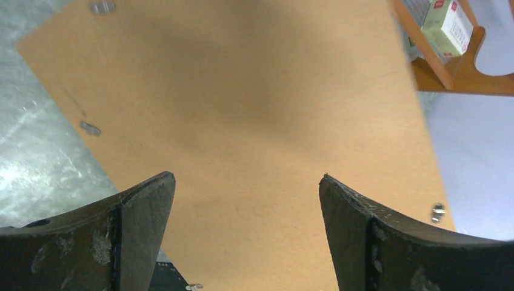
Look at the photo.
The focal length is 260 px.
(1) What's the remaining forward stroke to the brown backing board near x=248, y=95?
Solution: Roughly 9.1 cm ahead of the tips.
